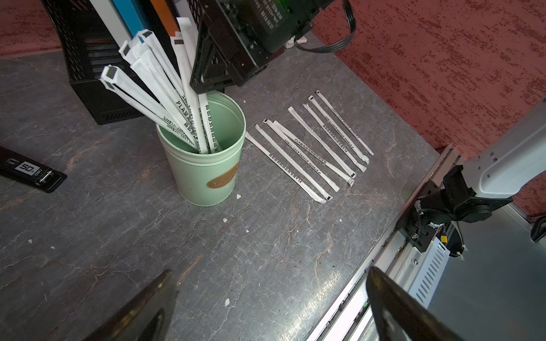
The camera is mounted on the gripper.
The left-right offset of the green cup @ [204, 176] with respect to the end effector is 3.4 in left.
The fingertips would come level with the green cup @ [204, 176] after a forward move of 6.2 in.
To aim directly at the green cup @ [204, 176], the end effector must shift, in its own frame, down.
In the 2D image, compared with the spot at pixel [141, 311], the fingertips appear higher.
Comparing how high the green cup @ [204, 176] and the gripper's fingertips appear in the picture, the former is higher.
